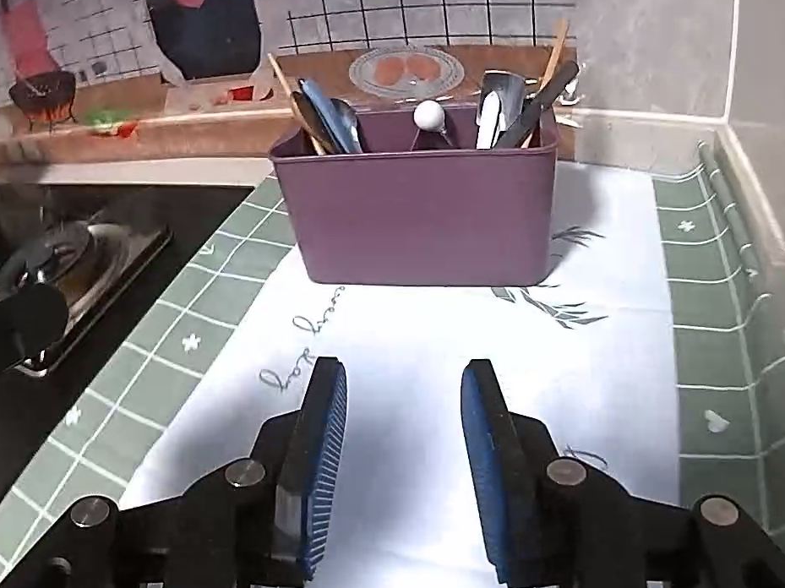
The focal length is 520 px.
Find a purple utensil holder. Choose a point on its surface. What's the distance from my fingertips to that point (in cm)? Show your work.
Where the fingertips would meet: at (405, 383), depth ≈ 12.9 cm
Purple utensil holder: at (395, 213), depth ≈ 34.0 cm
Forward = object depth - fingertip depth = 34.0 - 12.9 = 21.1 cm
Right of the fingertips ≈ -0.5 cm
Down from the fingertips ≈ -5.4 cm
Straight-line distance = √(forward² + right² + down²) = √(21.1² + (-0.5)² + (-5.4)²) = 21.8 cm
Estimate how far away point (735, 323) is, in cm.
29.2
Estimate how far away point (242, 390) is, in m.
0.315
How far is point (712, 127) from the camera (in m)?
0.414
